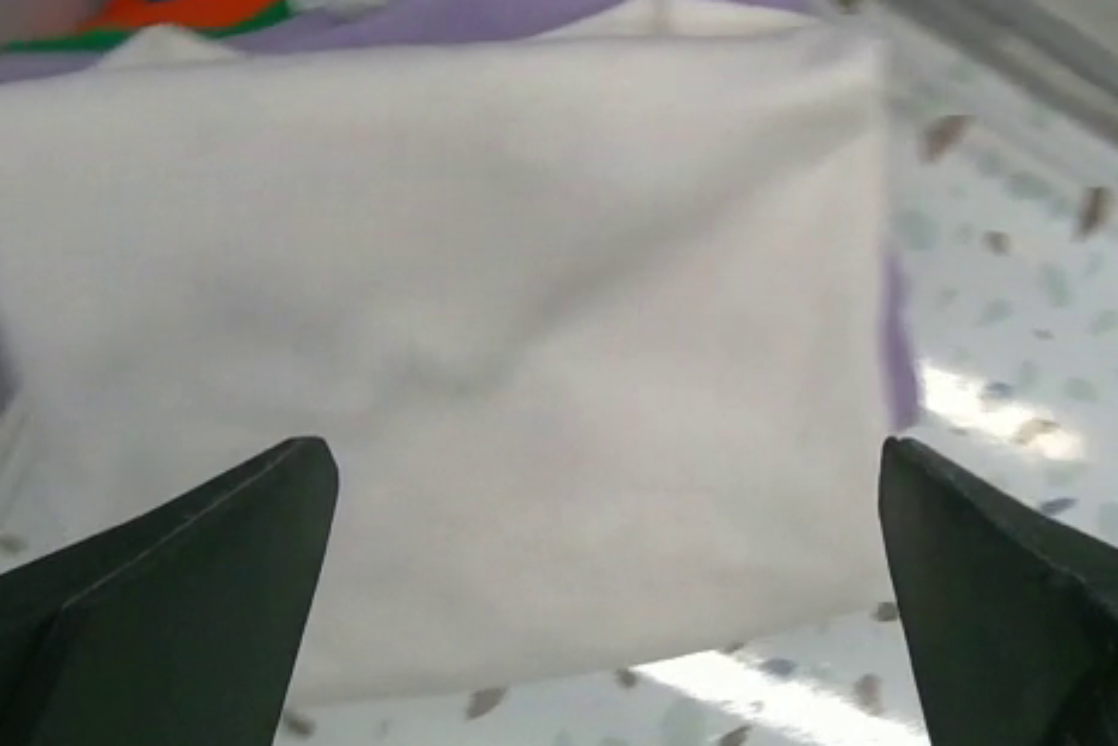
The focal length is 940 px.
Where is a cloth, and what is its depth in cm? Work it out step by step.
Position in the image: (555, 277)
Opposite edges: (37, 415), (880, 295)
Size in the image = sqrt((880 - 37)^2 + (415 - 295)^2) = 851 px
Physical size: about 24.0 cm
Depth = focal length * physical size / size in the image = 940 * 24.0 / 851 = 26.5 cm
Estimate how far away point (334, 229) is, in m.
0.248
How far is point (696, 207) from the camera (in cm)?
27.0
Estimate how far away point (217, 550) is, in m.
0.107
